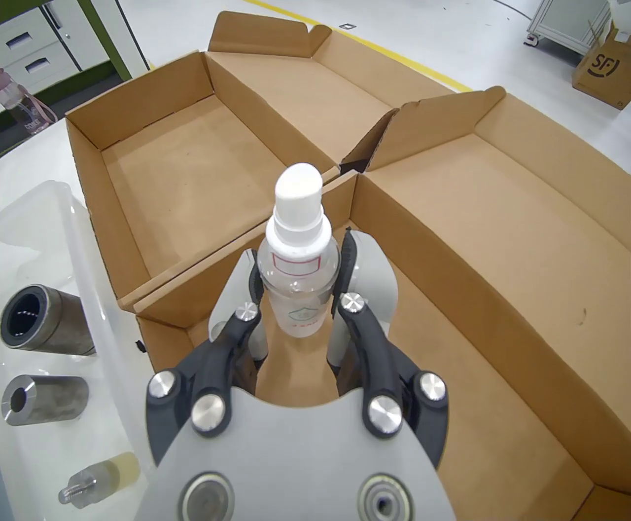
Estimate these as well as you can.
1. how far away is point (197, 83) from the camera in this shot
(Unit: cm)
About 35.8 centimetres.
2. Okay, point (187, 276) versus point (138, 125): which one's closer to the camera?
That's point (187, 276).
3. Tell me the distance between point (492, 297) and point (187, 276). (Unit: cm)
Straight line: 22.0 centimetres.
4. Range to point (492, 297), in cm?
The camera is 15.8 centimetres from point (492, 297).
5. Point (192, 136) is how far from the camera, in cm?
34.0 centimetres from the camera.
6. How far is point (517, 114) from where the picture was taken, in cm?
It's about 26.0 centimetres away.
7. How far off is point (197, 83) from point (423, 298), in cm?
That's roughly 43.9 centimetres.
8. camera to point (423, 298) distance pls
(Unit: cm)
21.9 centimetres from the camera.
